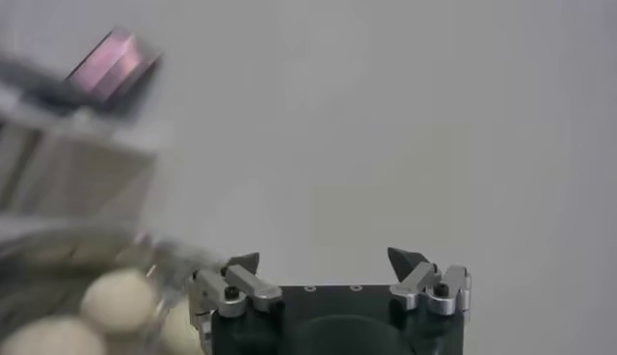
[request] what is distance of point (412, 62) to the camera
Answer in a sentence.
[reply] Seen from the camera, point (412, 62) lies at a depth of 25.0 inches.
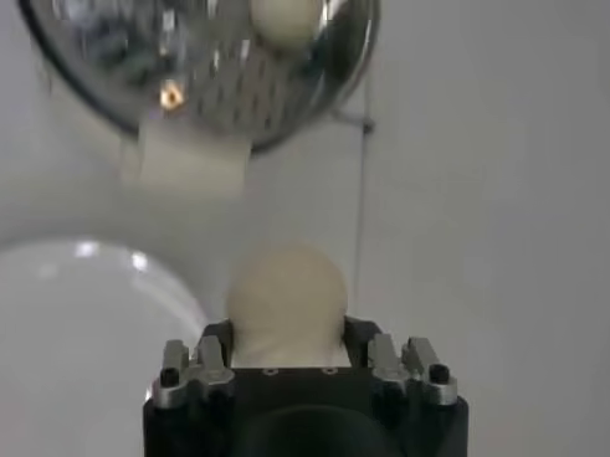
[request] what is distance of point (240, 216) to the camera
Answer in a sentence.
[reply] Seen from the camera, point (240, 216) lies at a depth of 20.8 inches.
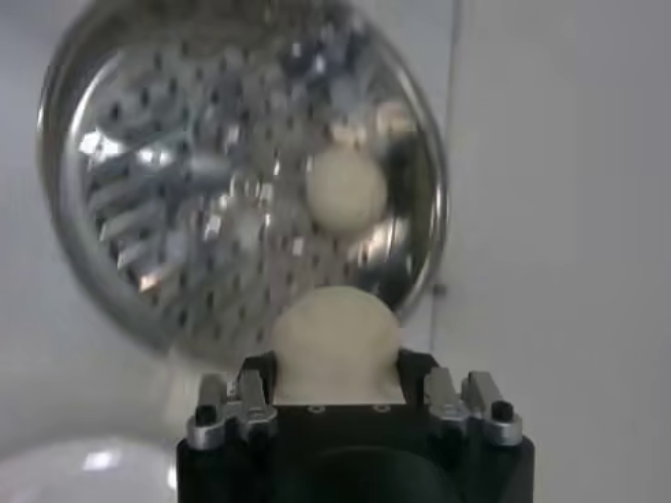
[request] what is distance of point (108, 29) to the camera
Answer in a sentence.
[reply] Seen from the camera, point (108, 29) lies at a depth of 11.5 inches.
